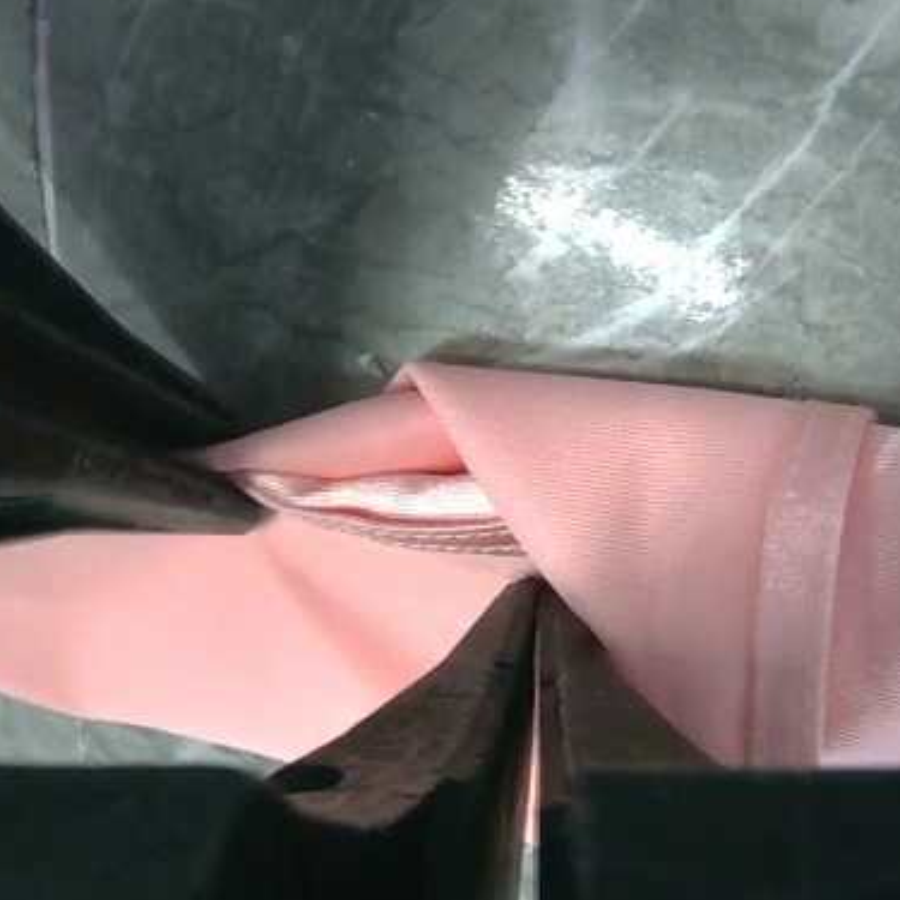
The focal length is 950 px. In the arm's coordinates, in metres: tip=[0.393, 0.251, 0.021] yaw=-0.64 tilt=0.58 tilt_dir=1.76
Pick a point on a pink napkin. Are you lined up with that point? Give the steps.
Pink napkin: pixel (788, 567)
Where the gripper would land: (556, 586)
Gap right in the picture ≈ 0.042 m
Gap up in the picture ≈ 0.030 m
Picture right, in the arm's axes = (cos(yaw), sin(yaw)) = (cos(-0.64), sin(-0.64)) = (0.802, -0.597)
Picture up, in the arm's axes = (-sin(yaw), cos(yaw)) = (0.597, 0.802)
Move = gap right × picture right + gap up × picture up = 0.042 × (0.802, -0.597) + 0.030 × (0.597, 0.802) = (0.052, -0.001) m
Goal = tip + move = (0.393, 0.251) + (0.052, -0.001) = (0.445, 0.250) m
Length of the move = √(0.052² + (-0.001)²) = 0.052 m
Lined up (within 0.02 m)? 0.052 ≥ 0.02, so no
